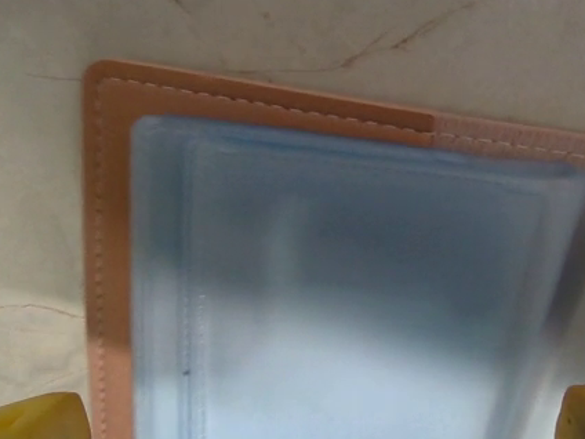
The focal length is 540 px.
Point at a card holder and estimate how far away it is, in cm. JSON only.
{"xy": [341, 300], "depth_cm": 9.1}
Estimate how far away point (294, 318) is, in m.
0.093
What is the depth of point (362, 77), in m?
0.088
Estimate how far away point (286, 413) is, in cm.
10.0
